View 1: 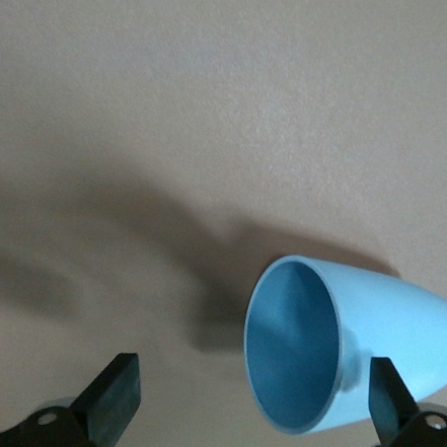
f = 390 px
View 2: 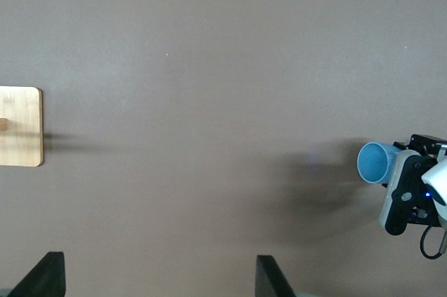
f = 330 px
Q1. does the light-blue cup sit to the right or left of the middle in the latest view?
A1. right

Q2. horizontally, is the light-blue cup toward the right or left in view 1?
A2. right

